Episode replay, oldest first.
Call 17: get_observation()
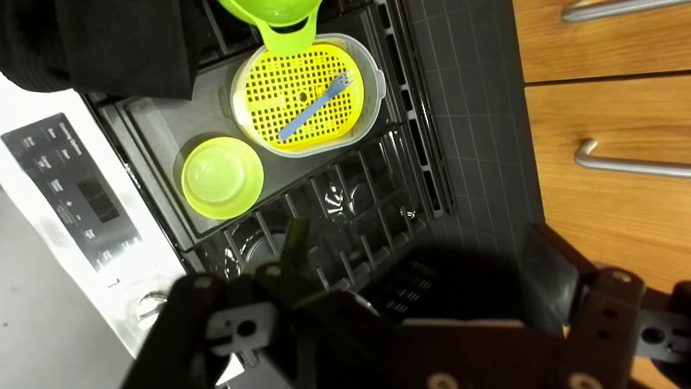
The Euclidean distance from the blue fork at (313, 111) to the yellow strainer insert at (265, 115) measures three inches.
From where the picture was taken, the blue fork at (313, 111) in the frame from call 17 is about twenty-six inches away.
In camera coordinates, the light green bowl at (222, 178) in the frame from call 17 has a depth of twenty-four inches.
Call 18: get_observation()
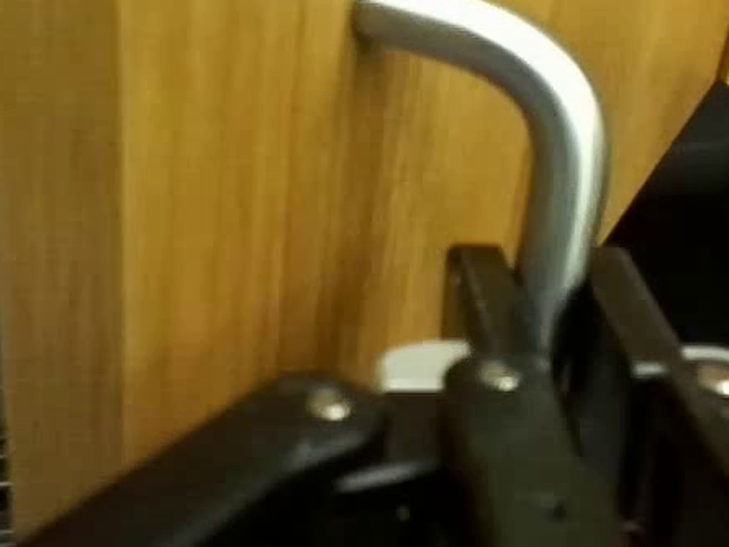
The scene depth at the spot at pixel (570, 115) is six inches.
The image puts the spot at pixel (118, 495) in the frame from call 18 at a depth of four inches.
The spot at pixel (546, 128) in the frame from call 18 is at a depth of six inches.
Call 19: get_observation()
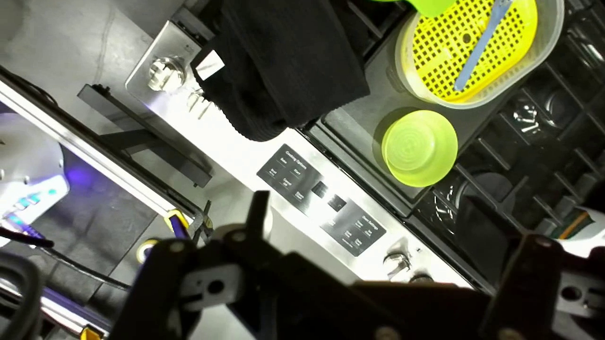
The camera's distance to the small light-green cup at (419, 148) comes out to twenty-three inches.
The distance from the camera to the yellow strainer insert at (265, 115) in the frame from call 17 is twenty-four inches.
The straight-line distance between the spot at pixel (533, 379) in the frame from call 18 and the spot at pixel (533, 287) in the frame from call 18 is one inch.
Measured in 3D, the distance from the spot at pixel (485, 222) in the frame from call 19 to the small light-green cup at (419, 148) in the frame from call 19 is eighteen inches.
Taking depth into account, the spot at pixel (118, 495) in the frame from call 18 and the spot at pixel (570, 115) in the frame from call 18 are three inches apart.
